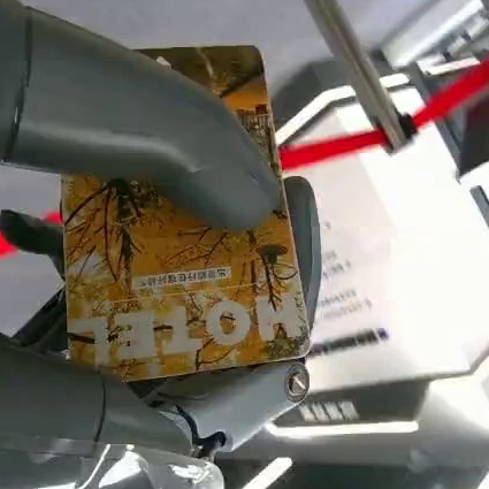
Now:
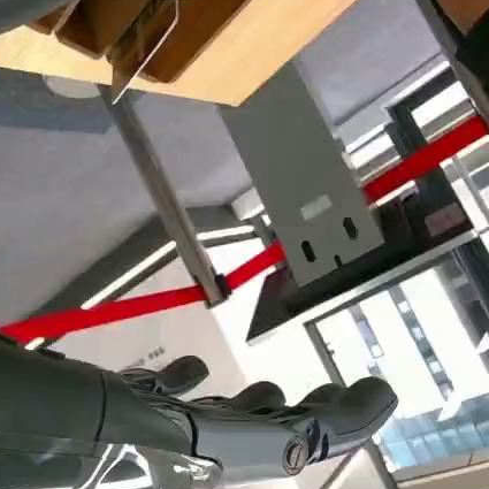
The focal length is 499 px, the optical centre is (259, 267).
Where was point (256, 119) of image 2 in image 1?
out of view
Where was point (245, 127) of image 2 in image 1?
out of view
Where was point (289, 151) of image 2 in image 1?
out of view
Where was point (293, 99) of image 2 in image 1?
out of view
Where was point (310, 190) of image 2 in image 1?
out of view
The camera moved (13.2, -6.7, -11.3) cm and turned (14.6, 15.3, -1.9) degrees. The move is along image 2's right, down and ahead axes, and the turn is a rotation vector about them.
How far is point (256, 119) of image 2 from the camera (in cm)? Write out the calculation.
Match in image 1: out of view, so can't triangulate
Depth: about 110.7 cm
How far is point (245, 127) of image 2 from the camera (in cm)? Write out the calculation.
Match in image 1: out of view, so can't triangulate
Depth: about 111.6 cm
